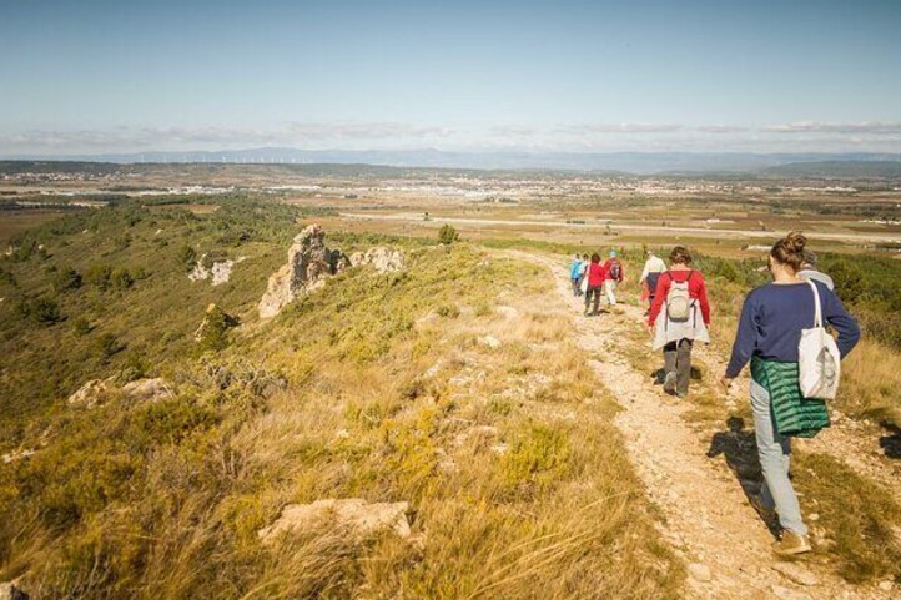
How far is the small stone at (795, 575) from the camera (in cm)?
389.5
